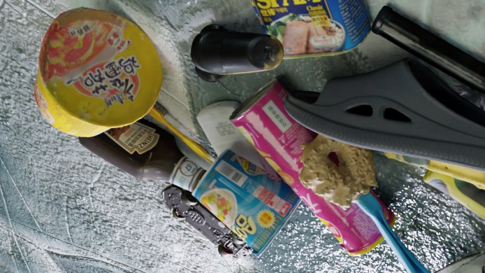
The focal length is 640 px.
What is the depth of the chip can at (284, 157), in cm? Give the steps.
Edges: (252, 95), (364, 253)
Real span parallel to the image plane ~ 21.6 cm
Span in the image = sqrt((364 - 252)**2 + (253 - 95)**2) = 194 px
Distance = focal length * real span / span in the image = 640 * 21.6 / 194 = 71.3 cm
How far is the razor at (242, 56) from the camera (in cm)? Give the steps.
Edges: (191, 59), (280, 42)
Real span parallel to the image plane ~ 8.9 cm
Span in the image = sqrt((280 - 191)**2 + (59 - 42)**2) = 91 px
Distance = focal length * real span / span in the image = 640 * 8.9 / 91 = 62.6 cm
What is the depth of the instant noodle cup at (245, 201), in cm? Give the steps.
Edges: (208, 169), (281, 227)
Real span parallel to the image plane ~ 11.1 cm
Span in the image = sqrt((281 - 208)**2 + (227 - 169)**2) = 93 px
Distance = focal length * real span / span in the image = 640 * 11.1 / 93 = 76.4 cm
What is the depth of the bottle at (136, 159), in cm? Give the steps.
Edges: (83, 138), (191, 191)
Real span parallel to the image plane ~ 15.8 cm
Span in the image = sqrt((191 - 83)**2 + (191 - 138)**2) = 120 px
Distance = focal length * real span / span in the image = 640 * 15.8 / 120 = 84.3 cm
